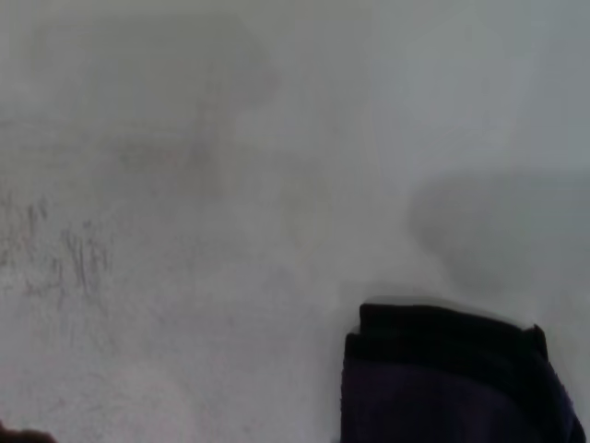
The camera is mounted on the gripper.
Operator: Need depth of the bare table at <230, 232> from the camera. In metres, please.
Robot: Roughly 0.300 metres.
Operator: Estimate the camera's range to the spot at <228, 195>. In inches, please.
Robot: Roughly 11.9 inches.
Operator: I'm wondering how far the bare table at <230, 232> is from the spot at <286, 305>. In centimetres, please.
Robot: Roughly 4.9 centimetres.
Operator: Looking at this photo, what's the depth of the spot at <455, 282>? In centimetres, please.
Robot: Roughly 29.8 centimetres.
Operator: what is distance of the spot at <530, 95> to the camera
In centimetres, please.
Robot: Roughly 31.4 centimetres.
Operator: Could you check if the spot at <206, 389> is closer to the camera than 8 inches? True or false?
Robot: False.
